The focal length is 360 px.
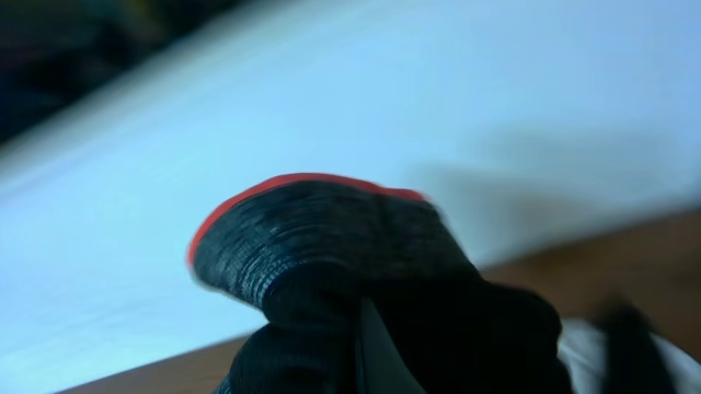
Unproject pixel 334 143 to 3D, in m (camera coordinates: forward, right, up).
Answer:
(0.353, -0.012, 0.051)

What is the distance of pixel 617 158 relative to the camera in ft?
1.219

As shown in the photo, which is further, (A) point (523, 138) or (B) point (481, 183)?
(B) point (481, 183)

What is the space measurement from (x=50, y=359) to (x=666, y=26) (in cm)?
93.5

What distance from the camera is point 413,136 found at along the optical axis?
0.349 meters

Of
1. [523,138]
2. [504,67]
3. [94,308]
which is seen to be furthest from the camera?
[94,308]

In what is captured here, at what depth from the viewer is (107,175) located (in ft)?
1.225

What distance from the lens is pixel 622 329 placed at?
353 millimetres

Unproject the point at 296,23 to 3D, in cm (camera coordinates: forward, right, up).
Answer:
(30.0, -4.3, 14.6)

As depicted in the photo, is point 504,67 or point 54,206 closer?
point 504,67

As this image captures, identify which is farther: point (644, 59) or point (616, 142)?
point (616, 142)

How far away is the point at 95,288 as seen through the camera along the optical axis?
1.577 feet

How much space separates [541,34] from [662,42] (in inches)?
4.46

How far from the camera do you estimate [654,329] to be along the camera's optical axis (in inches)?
14.02

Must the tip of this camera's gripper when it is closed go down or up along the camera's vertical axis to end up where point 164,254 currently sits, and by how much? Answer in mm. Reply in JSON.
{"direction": "down", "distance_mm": 39}

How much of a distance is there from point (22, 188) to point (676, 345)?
701 millimetres

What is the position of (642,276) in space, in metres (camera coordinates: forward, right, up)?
(0.396, 0.333, -0.091)

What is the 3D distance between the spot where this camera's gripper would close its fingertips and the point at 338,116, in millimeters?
266

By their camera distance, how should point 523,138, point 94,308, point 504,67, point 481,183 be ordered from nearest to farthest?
point 504,67
point 523,138
point 481,183
point 94,308

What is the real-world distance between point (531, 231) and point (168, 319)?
524 millimetres

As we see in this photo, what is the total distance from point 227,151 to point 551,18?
12.53 inches

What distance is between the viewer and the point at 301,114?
0.335 m

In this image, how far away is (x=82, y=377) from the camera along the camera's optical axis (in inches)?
25.04

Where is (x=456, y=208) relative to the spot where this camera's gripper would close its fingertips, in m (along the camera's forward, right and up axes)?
(0.310, 0.124, 0.020)

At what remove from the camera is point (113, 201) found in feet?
1.288

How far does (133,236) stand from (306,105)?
0.889 feet

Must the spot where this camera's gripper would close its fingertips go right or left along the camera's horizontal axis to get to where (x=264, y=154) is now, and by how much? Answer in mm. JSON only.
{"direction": "left", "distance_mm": 83}
